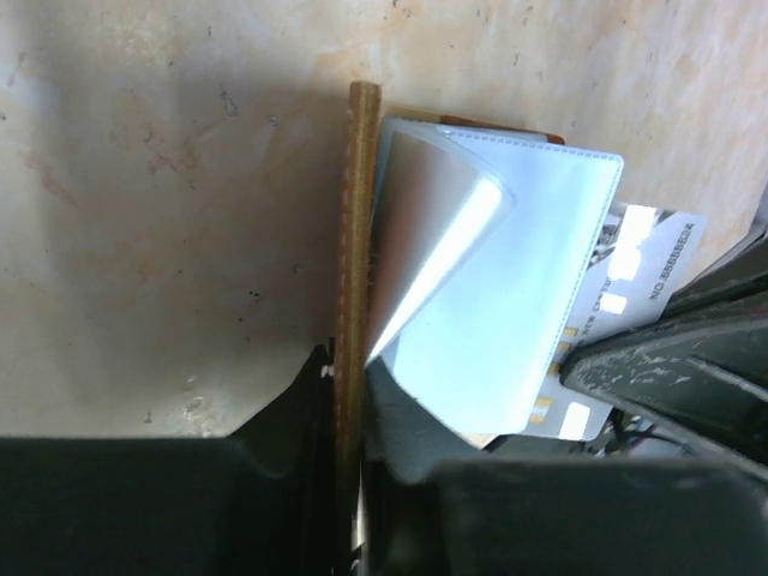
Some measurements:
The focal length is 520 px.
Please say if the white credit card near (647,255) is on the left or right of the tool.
right

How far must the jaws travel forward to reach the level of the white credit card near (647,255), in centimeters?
~2.1 centimeters

